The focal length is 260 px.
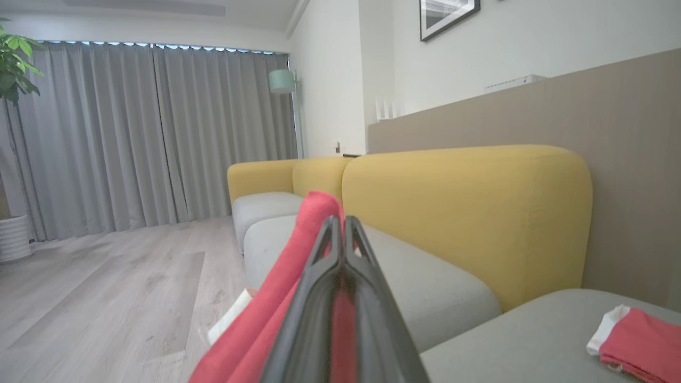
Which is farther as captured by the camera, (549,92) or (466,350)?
(549,92)

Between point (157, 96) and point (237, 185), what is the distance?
147.6cm

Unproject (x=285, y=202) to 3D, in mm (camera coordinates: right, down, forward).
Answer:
(-404, -2, 1930)

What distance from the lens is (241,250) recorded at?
158.2 centimetres

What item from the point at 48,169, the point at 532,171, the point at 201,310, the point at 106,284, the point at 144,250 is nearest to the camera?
the point at 532,171

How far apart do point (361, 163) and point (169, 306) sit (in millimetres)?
1207

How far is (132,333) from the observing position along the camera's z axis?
1.041 meters

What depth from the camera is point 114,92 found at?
267.9cm

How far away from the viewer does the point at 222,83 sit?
311.9cm

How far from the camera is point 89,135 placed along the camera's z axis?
262.6 cm

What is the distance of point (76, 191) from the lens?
2648 mm

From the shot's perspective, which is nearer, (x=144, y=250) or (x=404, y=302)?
(x=404, y=302)

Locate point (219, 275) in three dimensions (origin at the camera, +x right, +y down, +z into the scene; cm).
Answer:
(-72.3, 43.9, 155.6)

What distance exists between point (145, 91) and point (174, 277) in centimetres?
239.2

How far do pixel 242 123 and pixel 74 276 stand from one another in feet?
7.472

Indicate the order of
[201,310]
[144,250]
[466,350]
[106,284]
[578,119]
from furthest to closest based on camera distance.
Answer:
[144,250], [106,284], [201,310], [578,119], [466,350]

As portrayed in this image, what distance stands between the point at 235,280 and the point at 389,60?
1787 millimetres

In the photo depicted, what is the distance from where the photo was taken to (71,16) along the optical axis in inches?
95.86

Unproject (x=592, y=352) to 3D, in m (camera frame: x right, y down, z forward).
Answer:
(0.343, 0.203, 0.331)

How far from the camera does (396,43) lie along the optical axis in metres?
1.823

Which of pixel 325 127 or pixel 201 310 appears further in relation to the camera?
pixel 325 127

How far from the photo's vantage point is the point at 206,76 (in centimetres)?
304.0

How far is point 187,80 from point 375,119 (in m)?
2.447
